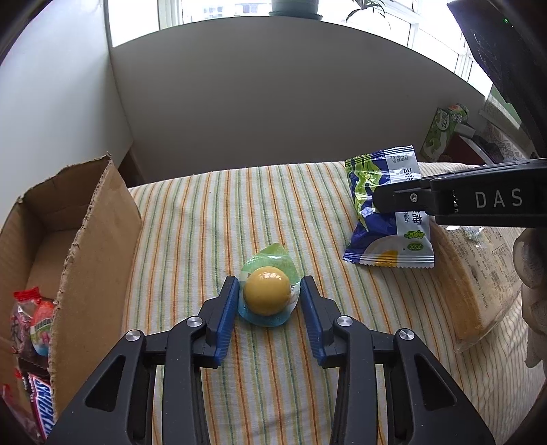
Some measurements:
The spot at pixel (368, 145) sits 26.5 in from the camera.
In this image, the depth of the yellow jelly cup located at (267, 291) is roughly 4.0 in.
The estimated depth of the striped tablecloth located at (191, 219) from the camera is 6.0 in.
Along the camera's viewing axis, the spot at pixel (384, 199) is 4.8 in out.
